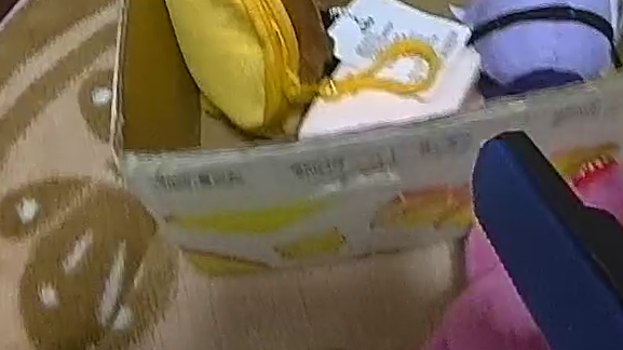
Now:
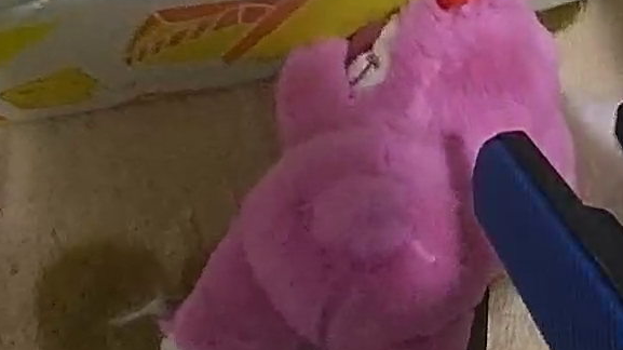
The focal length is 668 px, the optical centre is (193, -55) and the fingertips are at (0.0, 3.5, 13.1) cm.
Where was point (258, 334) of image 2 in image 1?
out of view
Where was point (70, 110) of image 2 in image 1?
[316, 261]
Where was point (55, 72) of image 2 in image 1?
[320, 233]
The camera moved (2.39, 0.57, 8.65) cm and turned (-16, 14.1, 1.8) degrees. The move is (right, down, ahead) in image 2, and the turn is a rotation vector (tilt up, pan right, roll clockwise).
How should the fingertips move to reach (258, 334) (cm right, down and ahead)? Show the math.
Same point in image 1: out of view, so can't triangulate
Depth ≈ 11.3 cm
Right of the camera ≈ 1.3 cm
Down from the camera ≈ 7.5 cm
Offset = (right, down, depth) - fingertips = (1.3, 7.5, 11.3) - (0.0, 3.5, 13.1) = (1.3, 4.0, -1.8) cm
Between the fingers? no
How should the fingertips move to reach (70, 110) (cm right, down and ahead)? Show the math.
Same point in image 1: (316, 261)
Lens distortion: too large to triangulate
Depth ≈ 18.4 cm
Right of the camera ≈ -3.5 cm
Down from the camera ≈ 4.7 cm
Offset = (right, down, depth) - fingertips = (-3.5, 4.7, 18.4) - (0.0, 3.5, 13.1) = (-3.5, 1.2, 5.3) cm
Between the fingers? no
